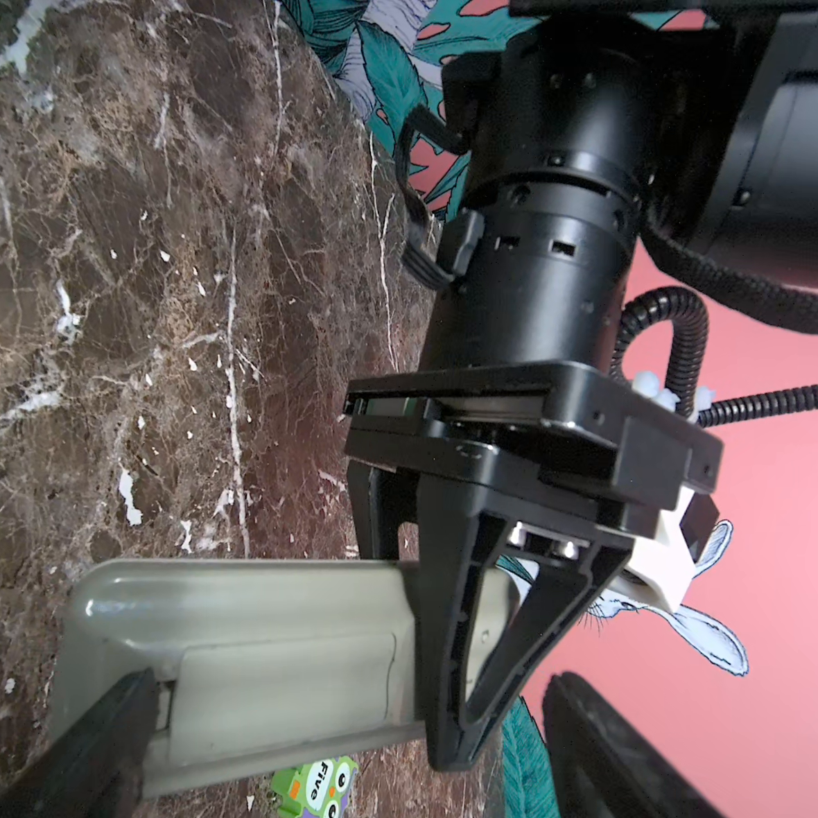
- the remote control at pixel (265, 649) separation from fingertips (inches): 0.9
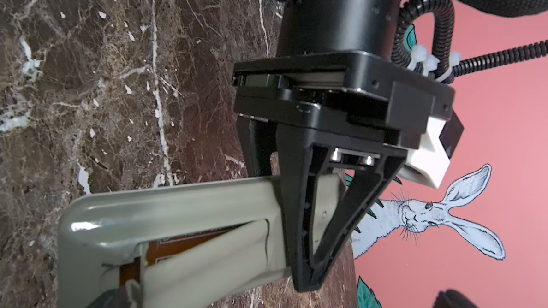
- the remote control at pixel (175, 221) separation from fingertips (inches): 1.8
